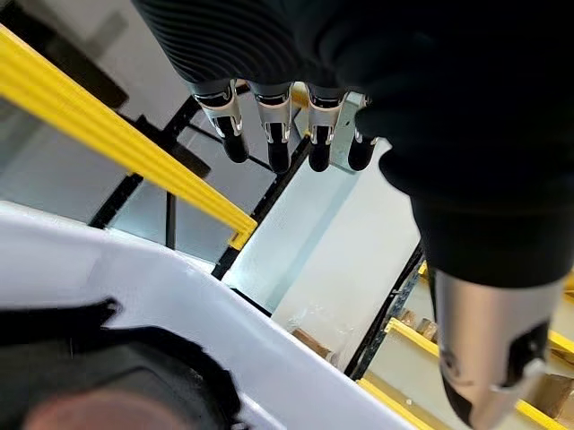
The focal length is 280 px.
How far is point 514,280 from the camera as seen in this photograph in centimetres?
5.8

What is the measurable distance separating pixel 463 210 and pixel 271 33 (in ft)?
0.203

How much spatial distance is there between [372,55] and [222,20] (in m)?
0.041

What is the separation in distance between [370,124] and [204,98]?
0.093m

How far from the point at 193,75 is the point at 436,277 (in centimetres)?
9.7

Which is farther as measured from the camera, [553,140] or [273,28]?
[273,28]

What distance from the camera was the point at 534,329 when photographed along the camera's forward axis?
63 mm

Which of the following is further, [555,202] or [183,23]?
[183,23]

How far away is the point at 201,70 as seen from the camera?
9.0cm

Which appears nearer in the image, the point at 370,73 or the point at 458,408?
the point at 370,73

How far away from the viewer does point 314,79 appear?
0.288 feet

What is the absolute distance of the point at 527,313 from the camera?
61mm

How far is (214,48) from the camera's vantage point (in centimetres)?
7.8

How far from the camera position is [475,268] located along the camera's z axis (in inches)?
2.39

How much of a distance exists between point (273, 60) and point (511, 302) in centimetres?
8.5

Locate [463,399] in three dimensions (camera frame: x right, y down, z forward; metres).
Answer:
(0.048, 0.048, 0.080)

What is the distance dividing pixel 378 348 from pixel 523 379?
1392 mm

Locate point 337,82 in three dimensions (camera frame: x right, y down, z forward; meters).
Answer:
(0.015, -0.052, 0.098)

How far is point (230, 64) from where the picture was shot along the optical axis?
84 millimetres

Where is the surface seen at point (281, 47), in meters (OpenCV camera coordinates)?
(-0.003, -0.049, 0.075)

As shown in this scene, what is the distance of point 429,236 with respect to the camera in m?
0.066
